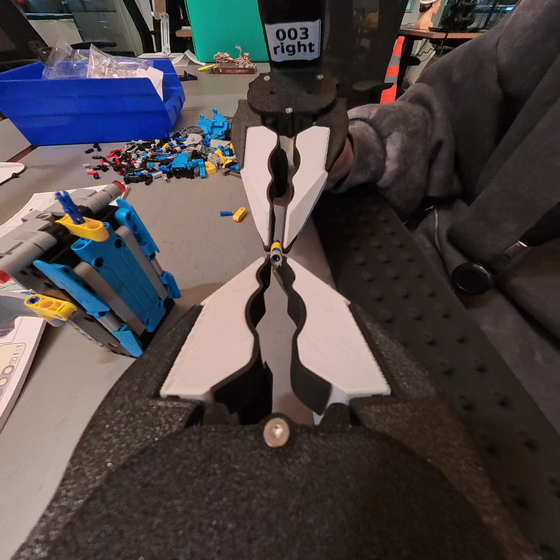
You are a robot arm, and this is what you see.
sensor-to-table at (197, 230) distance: 0.296 metres
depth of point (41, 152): 0.450 metres
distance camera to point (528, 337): 0.215 metres
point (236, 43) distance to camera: 1.096 metres
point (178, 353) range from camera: 0.074 metres
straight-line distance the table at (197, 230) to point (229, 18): 1.327 metres
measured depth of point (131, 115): 0.446 metres
